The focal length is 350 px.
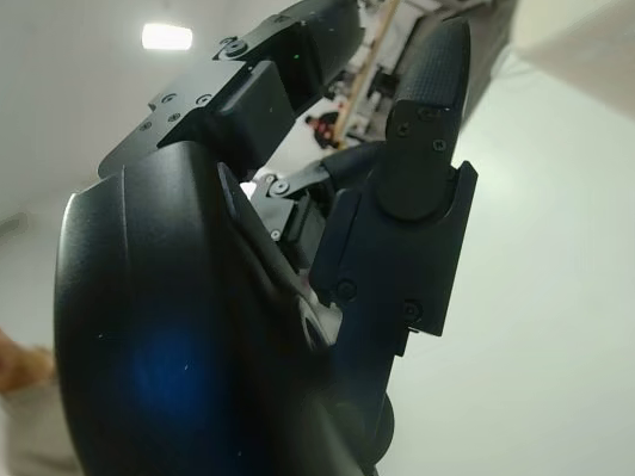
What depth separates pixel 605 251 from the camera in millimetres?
279

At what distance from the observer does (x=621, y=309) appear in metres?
0.251

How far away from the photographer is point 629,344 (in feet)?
0.778

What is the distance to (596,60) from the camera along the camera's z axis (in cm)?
14.7

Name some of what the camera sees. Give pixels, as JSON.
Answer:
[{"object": "person", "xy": [42, 439]}]

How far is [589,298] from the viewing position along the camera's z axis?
28.0cm

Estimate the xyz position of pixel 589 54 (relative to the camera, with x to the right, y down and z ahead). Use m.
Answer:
(0.115, -0.078, 0.145)

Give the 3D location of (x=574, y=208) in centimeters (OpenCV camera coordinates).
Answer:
(24.2, -2.8, 32.6)

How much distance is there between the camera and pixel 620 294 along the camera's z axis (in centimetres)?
25.6

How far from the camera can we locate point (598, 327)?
0.866 ft

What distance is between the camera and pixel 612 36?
129 millimetres
